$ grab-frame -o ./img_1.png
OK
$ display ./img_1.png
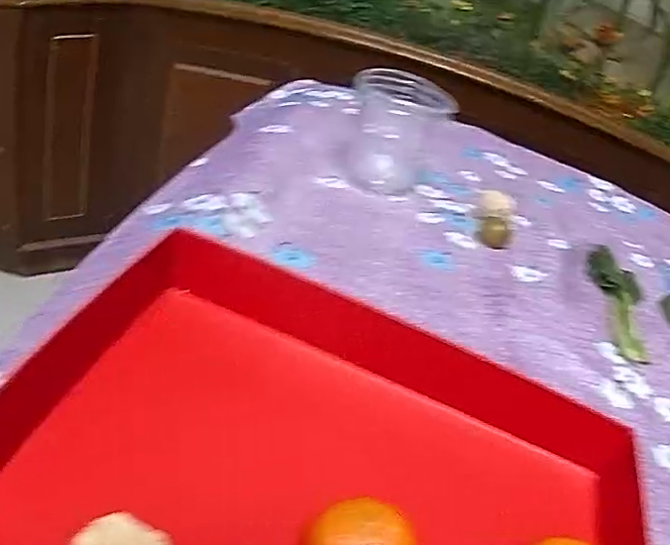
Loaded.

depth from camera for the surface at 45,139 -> Approx. 1336 millimeters
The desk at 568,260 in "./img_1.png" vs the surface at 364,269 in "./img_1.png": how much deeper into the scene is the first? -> Approx. 96 millimeters
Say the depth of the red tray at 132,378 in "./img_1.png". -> Approx. 232 millimeters
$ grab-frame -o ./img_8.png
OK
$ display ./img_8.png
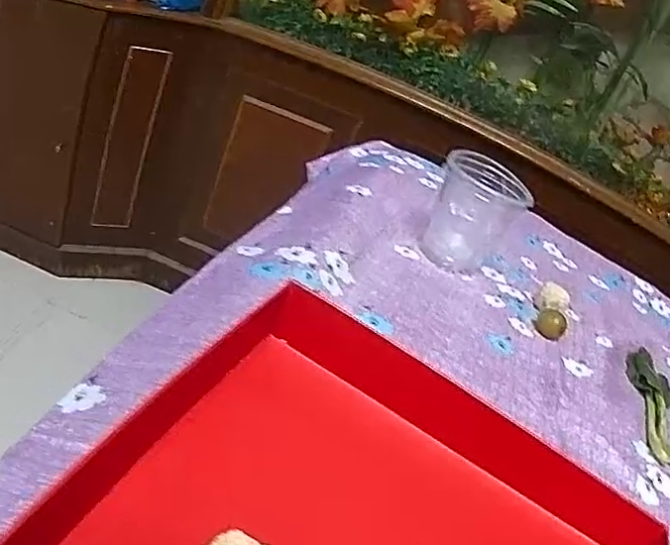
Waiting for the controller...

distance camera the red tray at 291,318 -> Approx. 300 millimeters
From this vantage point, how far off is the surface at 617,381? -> Approx. 455 millimeters
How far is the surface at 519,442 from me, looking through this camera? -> Approx. 276 millimeters
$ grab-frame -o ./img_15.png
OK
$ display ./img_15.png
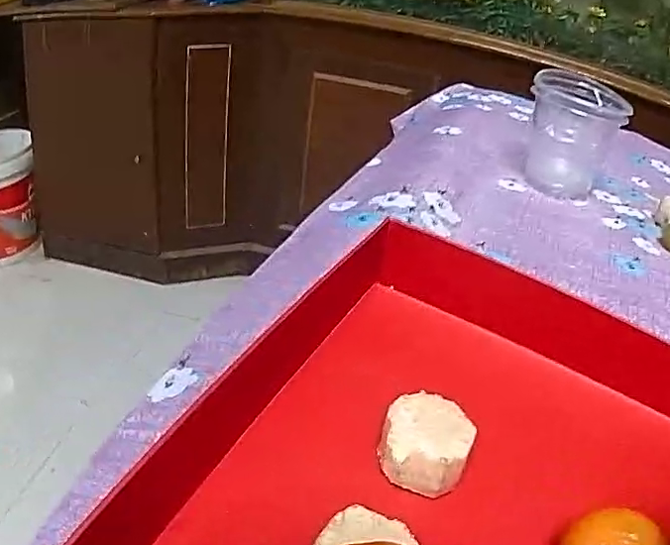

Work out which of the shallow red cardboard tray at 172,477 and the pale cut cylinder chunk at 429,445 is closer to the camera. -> The shallow red cardboard tray
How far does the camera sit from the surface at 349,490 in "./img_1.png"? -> Approx. 217 millimeters
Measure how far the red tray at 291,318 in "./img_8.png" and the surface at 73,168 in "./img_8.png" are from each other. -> Approx. 1286 millimeters
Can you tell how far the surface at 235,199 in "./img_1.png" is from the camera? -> Approx. 390 millimeters
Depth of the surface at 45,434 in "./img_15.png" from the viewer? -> Approx. 1127 millimeters
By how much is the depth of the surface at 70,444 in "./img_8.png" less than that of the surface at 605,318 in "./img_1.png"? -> 185 millimeters
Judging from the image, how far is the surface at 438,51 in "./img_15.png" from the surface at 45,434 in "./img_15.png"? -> Approx. 1144 millimeters
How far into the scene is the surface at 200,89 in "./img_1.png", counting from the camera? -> Approx. 1351 millimeters
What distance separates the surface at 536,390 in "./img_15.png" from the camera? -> Approx. 233 millimeters
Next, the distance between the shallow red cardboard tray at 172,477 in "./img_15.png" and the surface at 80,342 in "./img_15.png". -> Approx. 1347 millimeters
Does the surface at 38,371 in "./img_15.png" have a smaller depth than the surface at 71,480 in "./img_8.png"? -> No
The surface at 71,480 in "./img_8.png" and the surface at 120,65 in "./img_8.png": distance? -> Approx. 1333 millimeters
